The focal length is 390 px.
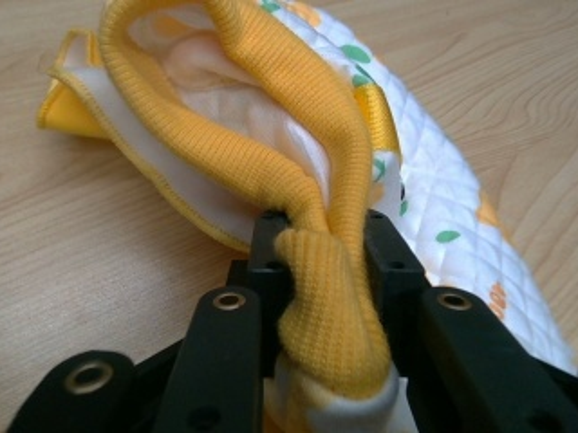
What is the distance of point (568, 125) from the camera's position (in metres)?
0.251

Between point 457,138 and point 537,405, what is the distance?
0.198 meters

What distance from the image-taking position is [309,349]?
0.225 ft

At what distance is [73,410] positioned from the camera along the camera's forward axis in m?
0.050

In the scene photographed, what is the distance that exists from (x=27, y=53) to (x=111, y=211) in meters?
0.103

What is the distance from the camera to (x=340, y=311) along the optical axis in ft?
0.228

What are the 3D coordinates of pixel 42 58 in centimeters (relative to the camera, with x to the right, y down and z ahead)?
(-12.3, -7.9, 19.1)

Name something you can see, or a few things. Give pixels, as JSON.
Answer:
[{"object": "orange ribbed band", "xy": [331, 298]}]

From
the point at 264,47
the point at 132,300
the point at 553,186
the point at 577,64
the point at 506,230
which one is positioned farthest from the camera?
the point at 577,64

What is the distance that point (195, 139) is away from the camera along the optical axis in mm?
92

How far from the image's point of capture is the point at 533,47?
0.947ft

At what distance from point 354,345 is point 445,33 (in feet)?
0.895

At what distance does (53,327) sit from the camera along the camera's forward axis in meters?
0.134

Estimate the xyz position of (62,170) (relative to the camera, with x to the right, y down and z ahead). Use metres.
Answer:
(-0.097, -0.020, 0.164)

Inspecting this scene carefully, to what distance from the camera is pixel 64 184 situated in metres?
0.161

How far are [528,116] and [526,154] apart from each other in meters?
0.034

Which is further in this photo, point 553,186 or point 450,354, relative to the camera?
point 553,186

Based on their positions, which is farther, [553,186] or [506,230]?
[553,186]
